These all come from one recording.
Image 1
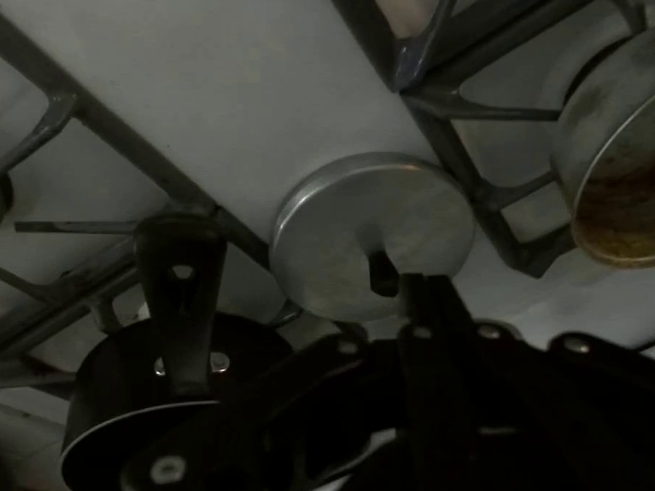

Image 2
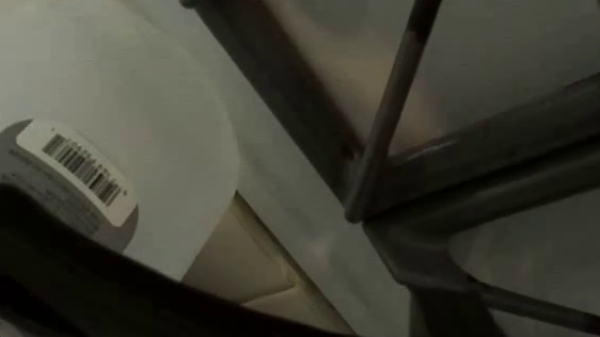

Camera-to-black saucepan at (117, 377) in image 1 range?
Along the camera's viewing axis, the black saucepan at (117, 377) in image 1 is 35.7 centimetres out.
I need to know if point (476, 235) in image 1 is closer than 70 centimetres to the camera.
Yes
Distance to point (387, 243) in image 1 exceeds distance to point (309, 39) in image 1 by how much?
Along the optical axis, point (387, 243) in image 1 lies beyond point (309, 39) in image 1 by 8.2 centimetres.
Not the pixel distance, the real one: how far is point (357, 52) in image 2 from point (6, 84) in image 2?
The distance separating point (357, 52) in image 2 and point (6, 84) in image 2 is roughly 12.4 centimetres.
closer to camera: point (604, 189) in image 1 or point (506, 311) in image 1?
Of the two, point (604, 189) in image 1 and point (506, 311) in image 1, the one nearest the camera is point (604, 189) in image 1.
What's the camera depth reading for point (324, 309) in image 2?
The camera is separated from point (324, 309) in image 2 by 36.7 centimetres.
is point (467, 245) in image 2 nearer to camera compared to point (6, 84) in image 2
No
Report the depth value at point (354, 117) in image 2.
Point (354, 117) in image 2 appears at a camera distance of 31.6 centimetres.
